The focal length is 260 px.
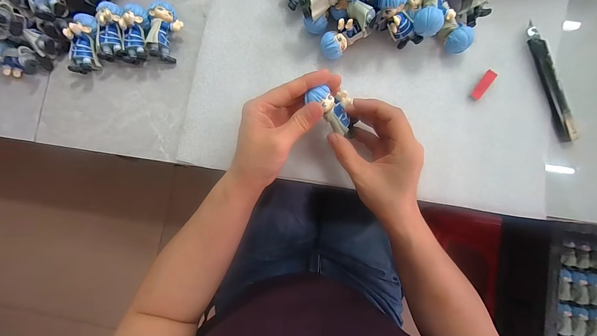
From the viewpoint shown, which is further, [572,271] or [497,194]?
[572,271]

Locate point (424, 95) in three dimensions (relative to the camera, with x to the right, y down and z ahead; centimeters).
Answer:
(14.4, -8.3, 30.1)

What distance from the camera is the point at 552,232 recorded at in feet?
1.439

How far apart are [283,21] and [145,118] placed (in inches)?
7.65

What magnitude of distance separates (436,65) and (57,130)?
0.441 m

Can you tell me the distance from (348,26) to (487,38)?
0.570 feet

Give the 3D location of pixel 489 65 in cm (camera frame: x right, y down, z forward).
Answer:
(22.1, -11.8, 30.4)

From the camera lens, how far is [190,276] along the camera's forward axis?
0.267 meters

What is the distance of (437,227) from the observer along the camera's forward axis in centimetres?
90.9

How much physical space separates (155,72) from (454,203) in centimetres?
36.9

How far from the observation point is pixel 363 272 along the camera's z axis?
44.1cm

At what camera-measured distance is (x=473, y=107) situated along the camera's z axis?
0.300 metres

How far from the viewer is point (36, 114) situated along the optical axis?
303 millimetres

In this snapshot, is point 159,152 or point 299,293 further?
point 299,293

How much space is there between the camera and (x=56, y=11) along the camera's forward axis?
0.272 metres

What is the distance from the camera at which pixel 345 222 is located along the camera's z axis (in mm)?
472

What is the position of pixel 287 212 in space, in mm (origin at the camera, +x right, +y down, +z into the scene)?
(-19, 78, 465)

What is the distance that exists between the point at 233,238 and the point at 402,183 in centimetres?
18.1

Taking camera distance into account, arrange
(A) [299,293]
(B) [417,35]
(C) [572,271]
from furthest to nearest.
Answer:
(C) [572,271] → (A) [299,293] → (B) [417,35]

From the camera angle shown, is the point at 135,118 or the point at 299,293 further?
the point at 299,293

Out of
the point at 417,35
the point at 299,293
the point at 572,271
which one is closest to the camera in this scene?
the point at 417,35

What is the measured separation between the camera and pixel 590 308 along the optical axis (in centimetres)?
50.0

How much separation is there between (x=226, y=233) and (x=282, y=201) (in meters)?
0.195
